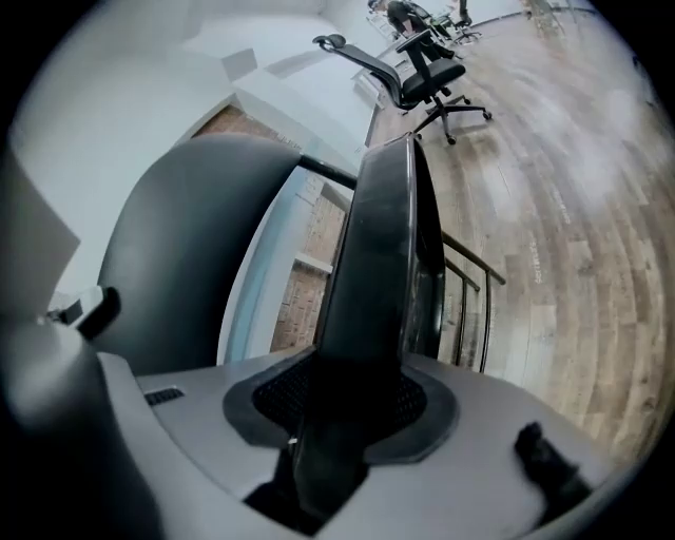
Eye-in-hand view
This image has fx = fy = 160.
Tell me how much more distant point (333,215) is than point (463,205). ~0.693 m
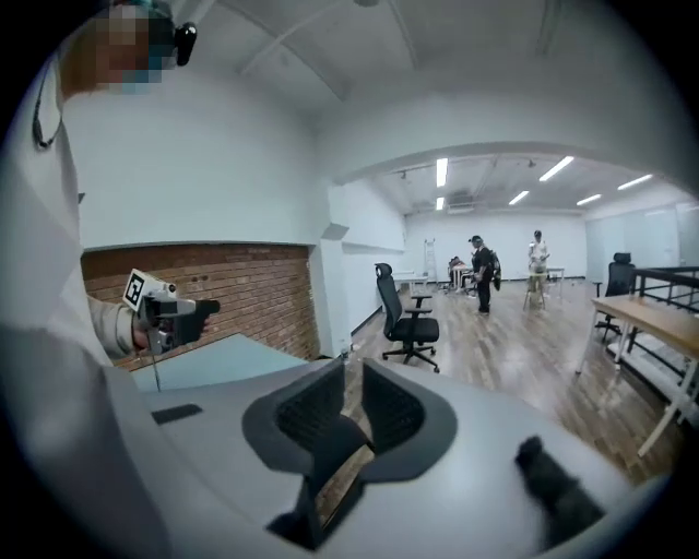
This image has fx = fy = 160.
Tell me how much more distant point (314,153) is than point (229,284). ~0.658 m
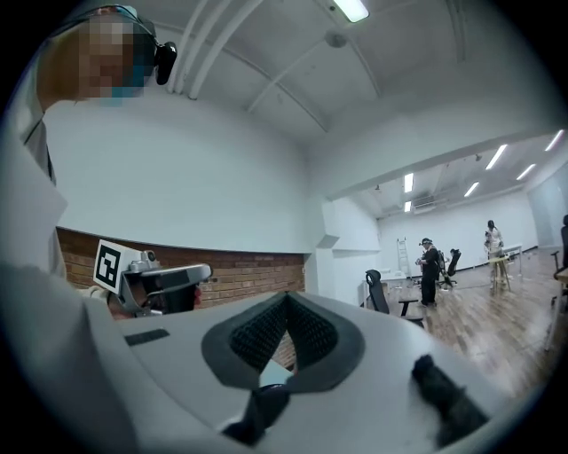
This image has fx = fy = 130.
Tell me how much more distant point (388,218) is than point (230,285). ~4.717 m
